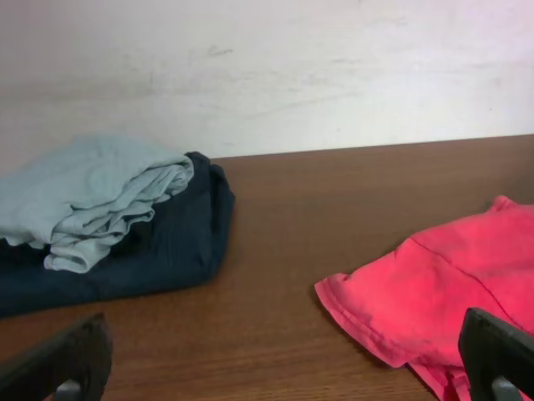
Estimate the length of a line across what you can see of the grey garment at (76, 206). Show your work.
Real size ~ 19.9 cm
Edges: (4, 238), (188, 159)
Size in the image = sqrt((188 - 4)**2 + (238 - 159)**2) = 200 px
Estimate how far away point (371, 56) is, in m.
0.56
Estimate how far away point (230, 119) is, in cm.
58.7
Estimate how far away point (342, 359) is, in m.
0.28
